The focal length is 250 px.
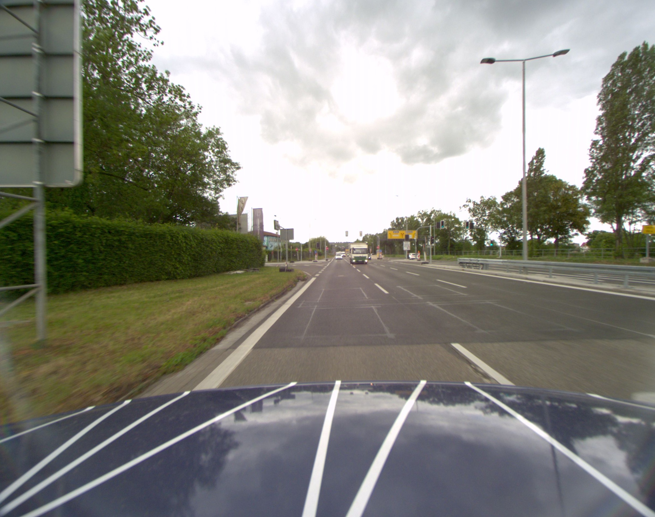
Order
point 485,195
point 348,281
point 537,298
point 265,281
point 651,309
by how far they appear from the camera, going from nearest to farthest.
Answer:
point 651,309 → point 537,298 → point 265,281 → point 348,281 → point 485,195

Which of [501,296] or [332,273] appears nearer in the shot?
[501,296]

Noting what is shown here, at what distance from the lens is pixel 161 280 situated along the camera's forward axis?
41.5ft

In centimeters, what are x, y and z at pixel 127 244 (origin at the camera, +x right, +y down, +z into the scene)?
(-826, -59, 1085)

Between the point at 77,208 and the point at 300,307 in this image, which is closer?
the point at 300,307

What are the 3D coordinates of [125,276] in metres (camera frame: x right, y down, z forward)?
(-8.29, 0.72, 10.84)

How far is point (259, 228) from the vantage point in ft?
99.8

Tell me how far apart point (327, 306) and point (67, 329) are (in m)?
5.90

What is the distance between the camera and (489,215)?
187ft

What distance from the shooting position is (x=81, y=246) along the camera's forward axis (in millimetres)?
9112

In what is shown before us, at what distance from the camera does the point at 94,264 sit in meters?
9.53

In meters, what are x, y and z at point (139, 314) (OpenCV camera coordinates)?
(-4.71, 1.41, 6.61)

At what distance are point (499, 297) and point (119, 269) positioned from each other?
1440 cm

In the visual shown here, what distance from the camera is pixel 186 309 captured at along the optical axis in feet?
24.2

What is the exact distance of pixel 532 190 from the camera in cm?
3343

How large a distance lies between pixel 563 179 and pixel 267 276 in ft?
161

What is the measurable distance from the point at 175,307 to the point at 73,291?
4763 mm

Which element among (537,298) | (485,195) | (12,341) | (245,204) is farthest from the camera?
(485,195)

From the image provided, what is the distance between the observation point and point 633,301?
6.85m

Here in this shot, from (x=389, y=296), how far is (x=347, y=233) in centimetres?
4859

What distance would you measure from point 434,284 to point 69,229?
14330 millimetres

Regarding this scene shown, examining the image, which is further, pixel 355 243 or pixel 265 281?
pixel 355 243

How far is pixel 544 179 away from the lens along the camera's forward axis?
33.1 meters
